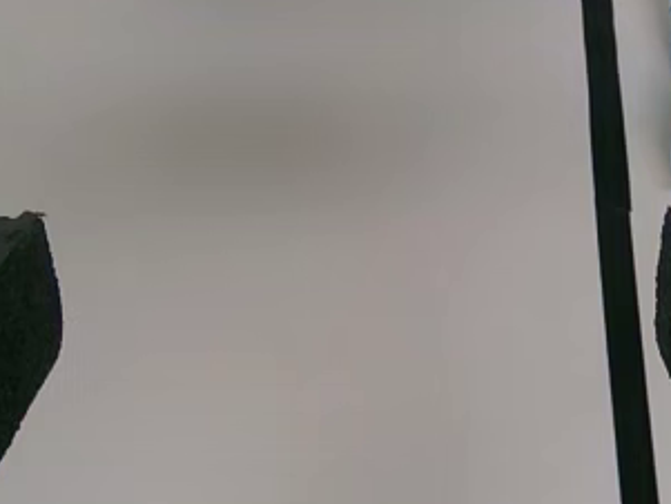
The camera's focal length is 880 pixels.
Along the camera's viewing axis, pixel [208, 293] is 18.3in out.
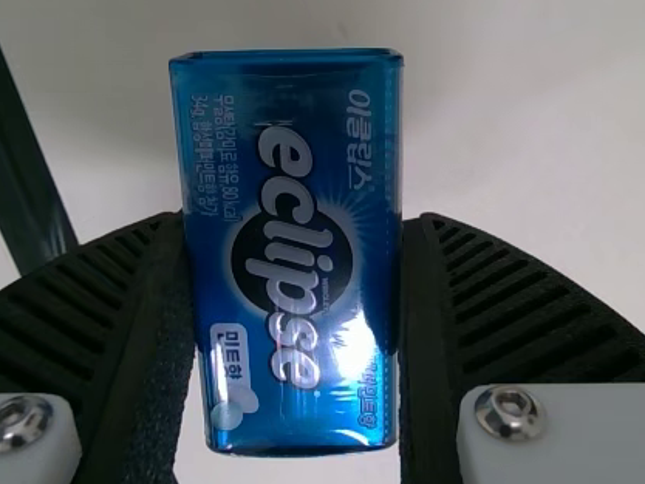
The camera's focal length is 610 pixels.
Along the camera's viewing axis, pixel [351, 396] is 4.4in out.
